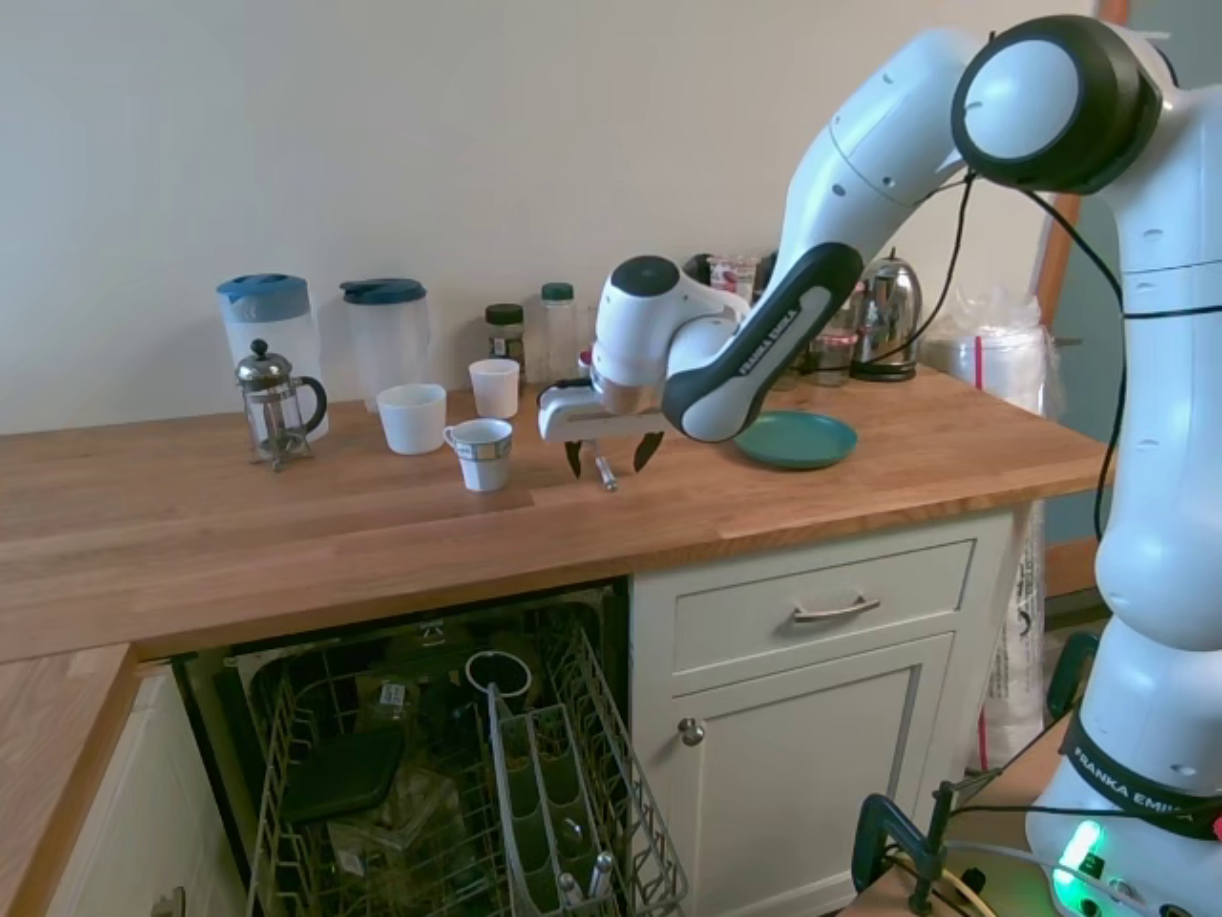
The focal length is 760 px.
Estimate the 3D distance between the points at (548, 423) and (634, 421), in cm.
11.0
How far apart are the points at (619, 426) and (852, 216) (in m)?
0.405
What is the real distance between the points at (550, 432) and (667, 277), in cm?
25.5
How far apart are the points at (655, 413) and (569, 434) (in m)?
0.110
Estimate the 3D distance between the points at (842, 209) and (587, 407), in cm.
38.3
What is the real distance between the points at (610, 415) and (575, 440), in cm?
6.2
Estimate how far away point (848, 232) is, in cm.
63.6
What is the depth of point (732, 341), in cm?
70.8
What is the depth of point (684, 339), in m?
0.795
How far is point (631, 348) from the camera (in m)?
0.805
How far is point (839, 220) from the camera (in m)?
0.633
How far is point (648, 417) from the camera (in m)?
0.946
